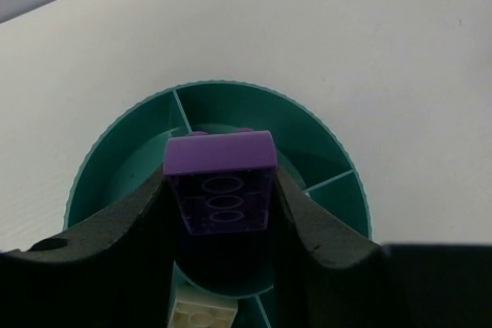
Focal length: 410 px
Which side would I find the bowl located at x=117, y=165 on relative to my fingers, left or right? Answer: Left.
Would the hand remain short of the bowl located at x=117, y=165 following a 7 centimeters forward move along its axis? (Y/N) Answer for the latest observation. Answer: N.
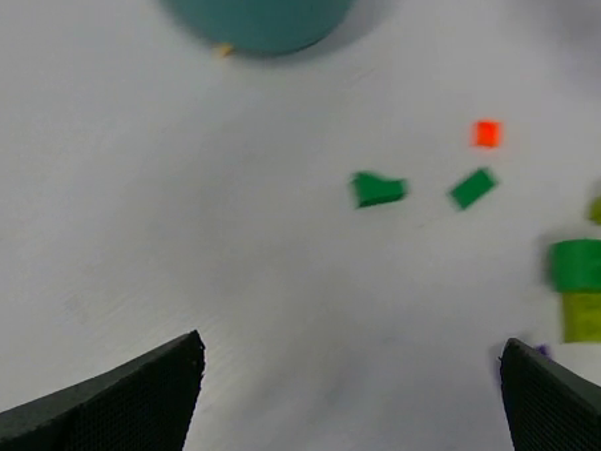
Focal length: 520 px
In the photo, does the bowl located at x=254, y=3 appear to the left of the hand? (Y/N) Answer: Y.
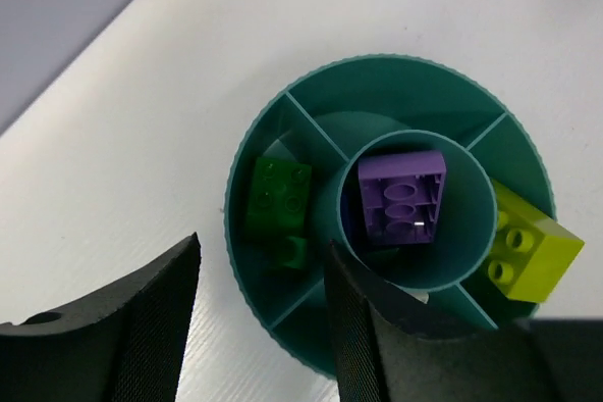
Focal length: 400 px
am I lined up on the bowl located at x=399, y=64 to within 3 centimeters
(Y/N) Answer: N.
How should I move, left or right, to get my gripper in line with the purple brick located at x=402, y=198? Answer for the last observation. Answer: Right.
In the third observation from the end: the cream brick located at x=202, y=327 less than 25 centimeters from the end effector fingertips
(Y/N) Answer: Y.
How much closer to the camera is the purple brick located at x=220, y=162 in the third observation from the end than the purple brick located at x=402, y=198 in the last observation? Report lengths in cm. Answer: 3.6 centimeters.
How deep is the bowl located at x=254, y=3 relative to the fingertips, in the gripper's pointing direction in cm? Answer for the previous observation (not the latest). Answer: 20.9 centimeters.
